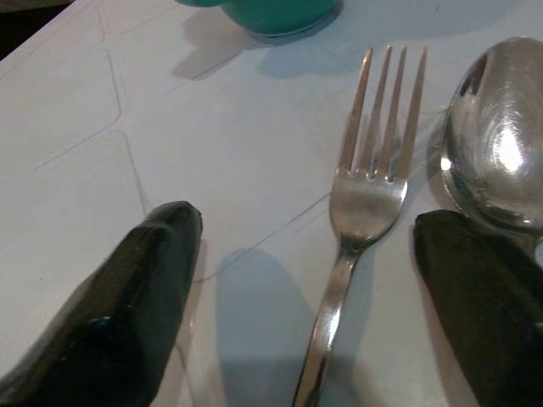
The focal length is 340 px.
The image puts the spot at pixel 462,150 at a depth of 10 cm.
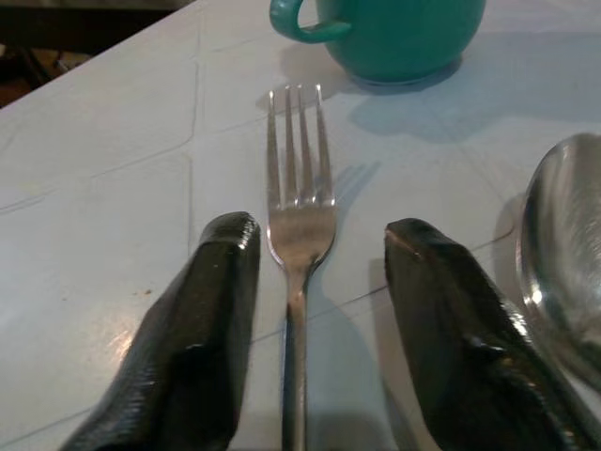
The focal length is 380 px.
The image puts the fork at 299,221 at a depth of 13 cm.
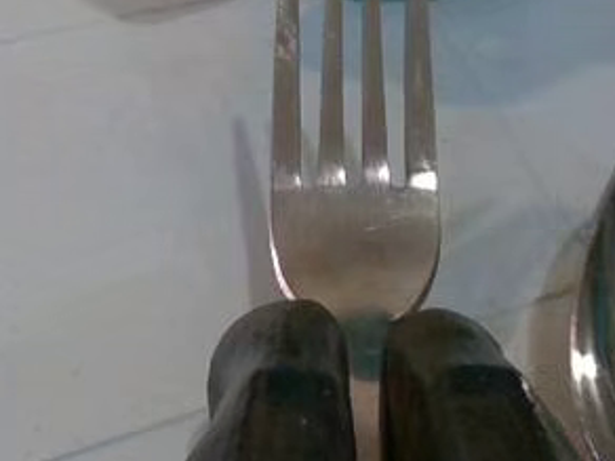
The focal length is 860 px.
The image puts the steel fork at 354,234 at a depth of 13 cm.
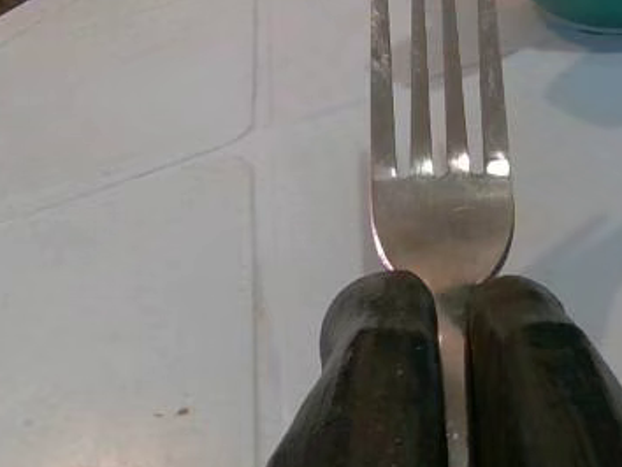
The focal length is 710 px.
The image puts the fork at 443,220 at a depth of 13 cm.
